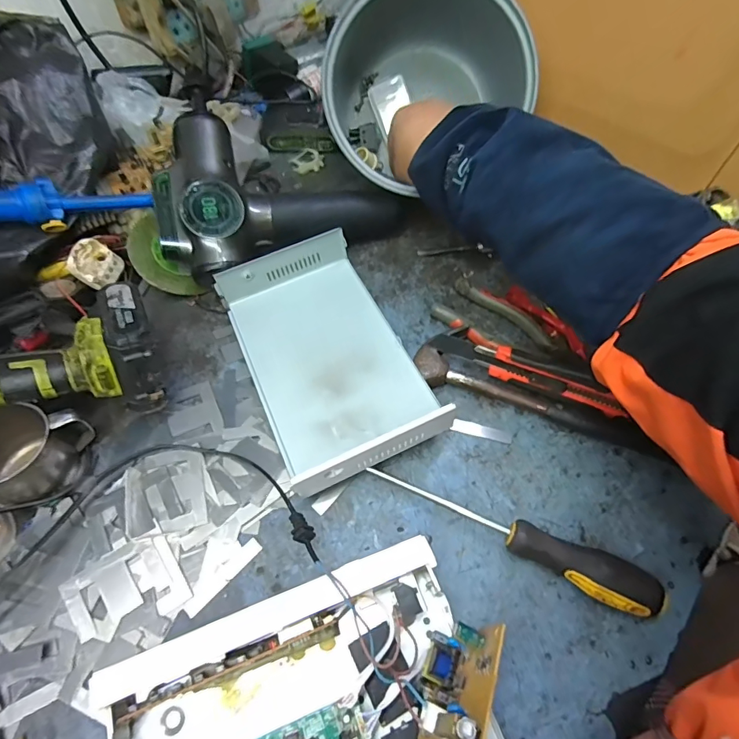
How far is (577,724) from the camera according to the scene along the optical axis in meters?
0.30

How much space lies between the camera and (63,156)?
0.44 meters

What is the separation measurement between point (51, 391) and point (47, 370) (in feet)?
0.06

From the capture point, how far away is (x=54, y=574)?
333 millimetres

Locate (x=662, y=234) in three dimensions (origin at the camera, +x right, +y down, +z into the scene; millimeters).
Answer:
(178, -82, 275)

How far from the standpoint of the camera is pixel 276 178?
1.913 feet

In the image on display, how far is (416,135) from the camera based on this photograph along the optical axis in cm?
44.3

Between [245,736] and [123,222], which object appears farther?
[123,222]

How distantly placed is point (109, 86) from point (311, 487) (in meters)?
0.50

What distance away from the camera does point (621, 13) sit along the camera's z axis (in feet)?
1.43

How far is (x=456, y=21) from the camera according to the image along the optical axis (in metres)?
0.47

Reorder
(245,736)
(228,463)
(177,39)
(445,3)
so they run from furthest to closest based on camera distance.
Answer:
(177,39)
(445,3)
(228,463)
(245,736)

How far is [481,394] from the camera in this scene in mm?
412

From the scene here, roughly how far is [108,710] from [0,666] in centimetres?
9.9

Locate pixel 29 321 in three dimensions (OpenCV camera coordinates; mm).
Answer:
(-314, -44, 417)

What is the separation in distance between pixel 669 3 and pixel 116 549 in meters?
0.66

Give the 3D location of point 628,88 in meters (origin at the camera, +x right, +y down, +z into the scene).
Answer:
(0.268, -0.291, 0.469)

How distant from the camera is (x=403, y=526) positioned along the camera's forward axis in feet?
1.18

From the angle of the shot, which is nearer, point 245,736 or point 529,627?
point 245,736

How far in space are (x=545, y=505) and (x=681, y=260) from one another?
20.8cm

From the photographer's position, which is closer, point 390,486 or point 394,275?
point 390,486

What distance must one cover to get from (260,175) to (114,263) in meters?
0.23

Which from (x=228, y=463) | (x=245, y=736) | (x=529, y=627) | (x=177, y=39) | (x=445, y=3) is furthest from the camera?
(x=177, y=39)
